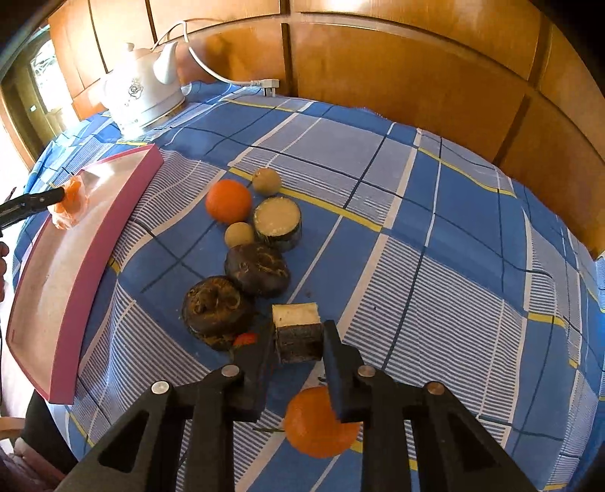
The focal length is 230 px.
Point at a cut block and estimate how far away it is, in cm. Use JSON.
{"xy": [297, 333], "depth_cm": 11.4}
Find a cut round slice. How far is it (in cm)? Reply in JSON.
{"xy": [278, 223], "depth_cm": 16.1}
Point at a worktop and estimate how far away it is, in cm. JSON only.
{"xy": [435, 265], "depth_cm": 16.6}
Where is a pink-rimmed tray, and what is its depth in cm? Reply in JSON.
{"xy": [114, 212], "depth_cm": 16.8}
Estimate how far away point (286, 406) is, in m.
0.123
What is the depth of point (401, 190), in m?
0.205
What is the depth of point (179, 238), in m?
0.184
